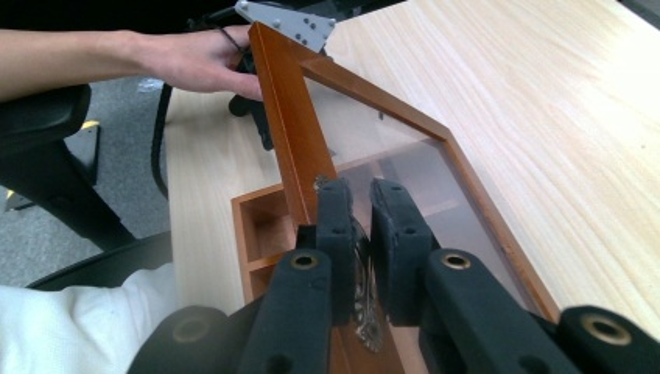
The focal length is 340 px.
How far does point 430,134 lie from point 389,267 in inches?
10.14

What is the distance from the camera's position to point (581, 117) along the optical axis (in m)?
0.352

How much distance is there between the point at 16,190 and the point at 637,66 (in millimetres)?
729

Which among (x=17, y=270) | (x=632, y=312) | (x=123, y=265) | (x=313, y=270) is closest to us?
(x=313, y=270)

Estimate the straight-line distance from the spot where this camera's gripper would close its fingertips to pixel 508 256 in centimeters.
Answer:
20.4

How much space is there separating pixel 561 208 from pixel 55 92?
19.57 inches

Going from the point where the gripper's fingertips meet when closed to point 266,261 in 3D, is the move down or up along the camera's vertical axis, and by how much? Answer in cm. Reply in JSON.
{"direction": "down", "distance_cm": 5.2}

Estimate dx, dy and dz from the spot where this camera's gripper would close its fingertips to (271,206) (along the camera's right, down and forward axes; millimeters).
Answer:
(-62, 9, 203)

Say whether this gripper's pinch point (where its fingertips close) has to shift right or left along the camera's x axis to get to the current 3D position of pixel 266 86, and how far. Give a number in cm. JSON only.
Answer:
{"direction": "left", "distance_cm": 4.2}

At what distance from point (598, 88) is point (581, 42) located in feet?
0.246

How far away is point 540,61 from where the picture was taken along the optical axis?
39.8 centimetres

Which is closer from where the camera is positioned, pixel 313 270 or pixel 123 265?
pixel 313 270

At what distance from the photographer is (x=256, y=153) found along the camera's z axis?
385mm

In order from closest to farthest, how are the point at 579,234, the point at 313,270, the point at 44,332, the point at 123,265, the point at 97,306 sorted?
1. the point at 313,270
2. the point at 579,234
3. the point at 44,332
4. the point at 97,306
5. the point at 123,265

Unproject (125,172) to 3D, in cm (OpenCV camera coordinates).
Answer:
(-74.7, -5.8, 123.3)

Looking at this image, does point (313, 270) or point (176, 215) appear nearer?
point (313, 270)

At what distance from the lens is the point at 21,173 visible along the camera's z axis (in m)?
0.374

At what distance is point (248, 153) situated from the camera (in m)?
0.387

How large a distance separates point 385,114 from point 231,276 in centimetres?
20.4

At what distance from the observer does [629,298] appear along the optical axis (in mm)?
265

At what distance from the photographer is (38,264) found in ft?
3.500

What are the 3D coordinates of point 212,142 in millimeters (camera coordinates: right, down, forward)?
(-139, -54, 403)

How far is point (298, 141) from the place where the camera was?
0.165m

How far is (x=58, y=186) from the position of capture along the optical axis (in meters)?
0.412

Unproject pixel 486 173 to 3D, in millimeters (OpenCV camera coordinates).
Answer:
(157, -14, 335)

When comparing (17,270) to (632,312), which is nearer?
(632,312)

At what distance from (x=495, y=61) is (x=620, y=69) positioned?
0.426 ft
